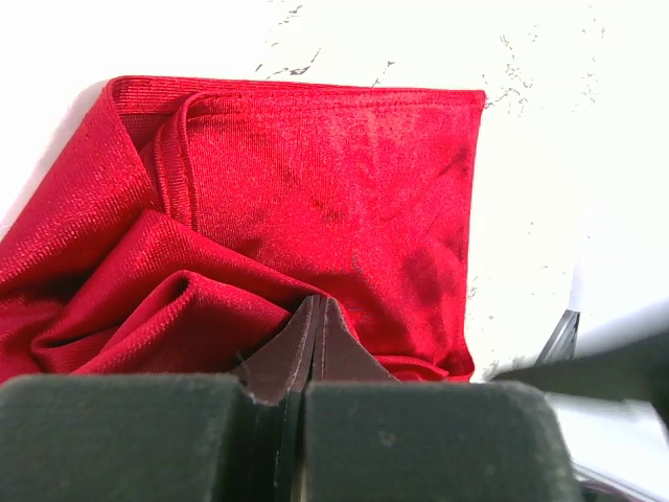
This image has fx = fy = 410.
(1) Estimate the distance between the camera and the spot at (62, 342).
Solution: 9.1 cm.
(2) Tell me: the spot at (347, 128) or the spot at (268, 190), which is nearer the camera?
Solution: The spot at (268, 190).
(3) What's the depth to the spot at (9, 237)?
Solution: 8.1 cm.
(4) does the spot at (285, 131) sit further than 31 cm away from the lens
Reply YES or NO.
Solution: NO.
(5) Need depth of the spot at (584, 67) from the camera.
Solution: 39.3 cm.
